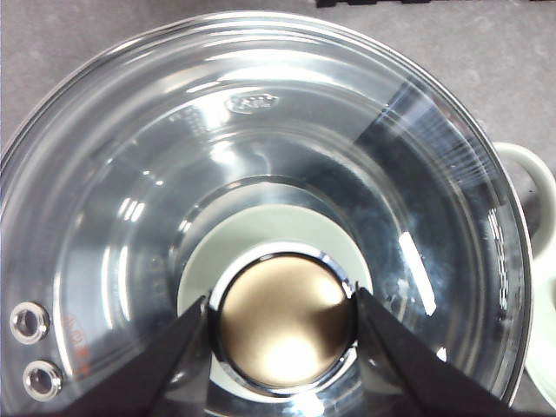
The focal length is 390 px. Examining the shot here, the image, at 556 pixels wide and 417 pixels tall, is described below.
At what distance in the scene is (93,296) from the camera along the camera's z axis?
182mm

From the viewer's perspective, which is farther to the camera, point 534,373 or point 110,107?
point 534,373

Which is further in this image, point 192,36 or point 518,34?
point 518,34

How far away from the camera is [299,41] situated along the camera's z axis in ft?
0.56

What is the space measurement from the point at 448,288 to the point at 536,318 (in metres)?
0.19

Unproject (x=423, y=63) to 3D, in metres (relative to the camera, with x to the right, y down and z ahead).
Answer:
(0.112, -0.121, 0.332)

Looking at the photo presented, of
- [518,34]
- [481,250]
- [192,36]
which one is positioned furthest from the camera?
[518,34]

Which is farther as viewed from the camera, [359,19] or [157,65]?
[359,19]

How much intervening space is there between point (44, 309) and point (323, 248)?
0.387 feet

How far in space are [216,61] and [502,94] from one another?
0.888 ft

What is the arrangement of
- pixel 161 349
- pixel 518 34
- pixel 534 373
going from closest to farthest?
pixel 161 349
pixel 534 373
pixel 518 34

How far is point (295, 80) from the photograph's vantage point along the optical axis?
0.18m

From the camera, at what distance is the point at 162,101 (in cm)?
17.4

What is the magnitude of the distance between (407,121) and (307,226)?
79 mm

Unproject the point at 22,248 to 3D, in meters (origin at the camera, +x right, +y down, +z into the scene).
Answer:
(-0.108, 0.016, 0.160)

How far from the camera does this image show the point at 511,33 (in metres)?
0.34

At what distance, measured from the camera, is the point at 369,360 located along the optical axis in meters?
0.10

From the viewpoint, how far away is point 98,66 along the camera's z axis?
0.523 feet

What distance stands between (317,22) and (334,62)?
0.061ft

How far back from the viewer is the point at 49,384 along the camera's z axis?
0.16 m

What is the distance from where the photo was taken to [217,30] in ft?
0.54

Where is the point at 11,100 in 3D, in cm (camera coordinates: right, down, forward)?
(-21.3, -8.3, 30.3)

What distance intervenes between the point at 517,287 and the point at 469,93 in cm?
21.1
